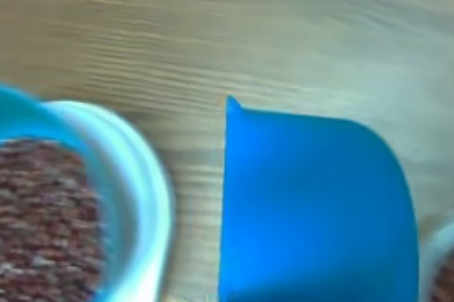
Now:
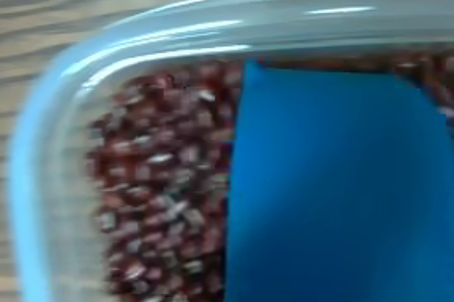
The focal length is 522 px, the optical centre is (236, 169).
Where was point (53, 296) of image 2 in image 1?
out of view
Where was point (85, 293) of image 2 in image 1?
out of view
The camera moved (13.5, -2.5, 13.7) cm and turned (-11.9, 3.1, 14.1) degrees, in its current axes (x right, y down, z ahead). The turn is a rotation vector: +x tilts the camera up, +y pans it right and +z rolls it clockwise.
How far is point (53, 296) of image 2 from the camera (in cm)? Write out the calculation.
In image 1: out of view, so can't triangulate
Depth by eye ≈ 21.7 cm
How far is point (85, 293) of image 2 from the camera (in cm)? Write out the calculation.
In image 1: out of view, so can't triangulate
Depth by eye ≈ 21.5 cm
